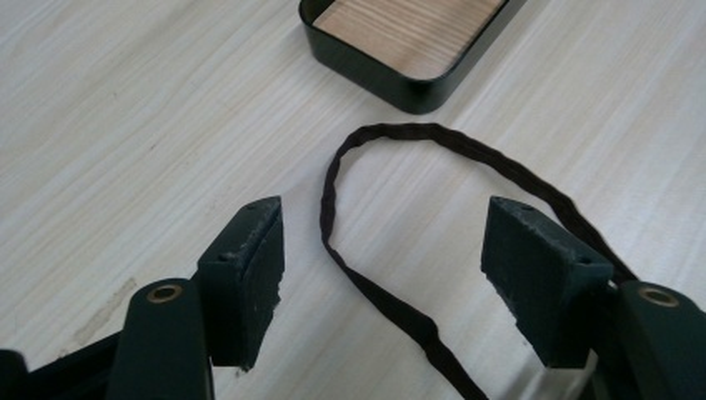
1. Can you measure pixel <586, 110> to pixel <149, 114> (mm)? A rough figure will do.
I get 257 mm.
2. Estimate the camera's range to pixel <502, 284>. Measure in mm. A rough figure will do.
Around 94 mm.
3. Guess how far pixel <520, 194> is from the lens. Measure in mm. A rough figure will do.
Its depth is about 185 mm.
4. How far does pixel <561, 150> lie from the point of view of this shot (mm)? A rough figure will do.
Roughly 192 mm.
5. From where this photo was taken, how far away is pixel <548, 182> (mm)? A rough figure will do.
I'd say 186 mm.
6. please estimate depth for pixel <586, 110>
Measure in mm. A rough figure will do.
Somewhere near 199 mm.
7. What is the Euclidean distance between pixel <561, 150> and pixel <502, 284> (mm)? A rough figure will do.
Best guess: 131 mm.
